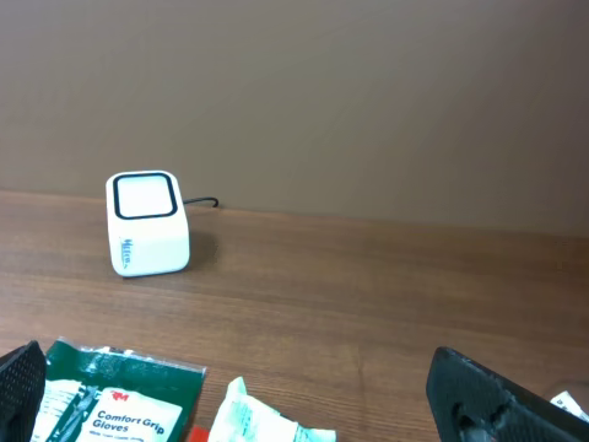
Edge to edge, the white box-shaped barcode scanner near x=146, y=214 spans 8.5 centimetres.
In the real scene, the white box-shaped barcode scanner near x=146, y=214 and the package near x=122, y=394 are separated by 21.1 centimetres, point to point.
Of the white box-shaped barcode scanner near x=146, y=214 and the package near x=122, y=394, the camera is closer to the package.
